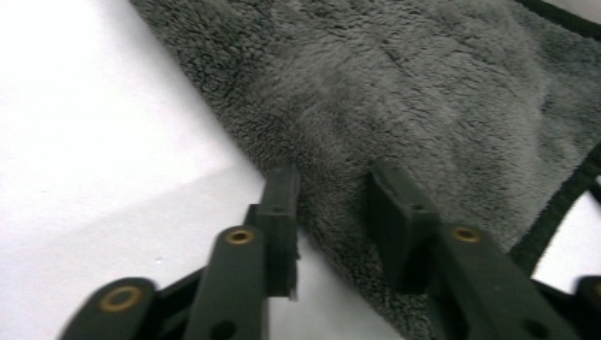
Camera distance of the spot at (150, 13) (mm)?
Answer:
100 millimetres.
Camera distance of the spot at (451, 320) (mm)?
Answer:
63 millimetres.
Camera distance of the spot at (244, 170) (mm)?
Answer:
113 millimetres.
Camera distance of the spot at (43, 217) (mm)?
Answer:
99 millimetres.
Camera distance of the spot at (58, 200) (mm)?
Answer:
101 millimetres.
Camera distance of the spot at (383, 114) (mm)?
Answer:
113 millimetres.
